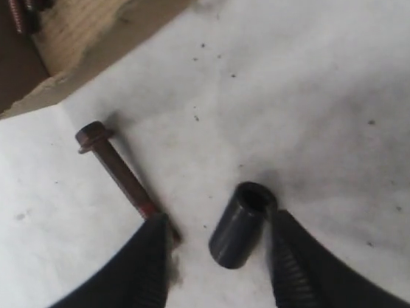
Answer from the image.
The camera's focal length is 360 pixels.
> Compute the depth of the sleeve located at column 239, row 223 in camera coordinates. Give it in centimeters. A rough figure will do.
14 centimeters
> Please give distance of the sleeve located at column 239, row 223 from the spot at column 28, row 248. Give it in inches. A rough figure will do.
10 inches
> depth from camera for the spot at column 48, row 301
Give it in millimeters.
325 millimeters
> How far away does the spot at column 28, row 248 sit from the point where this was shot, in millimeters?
315 millimeters
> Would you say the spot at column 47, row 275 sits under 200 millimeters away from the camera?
No
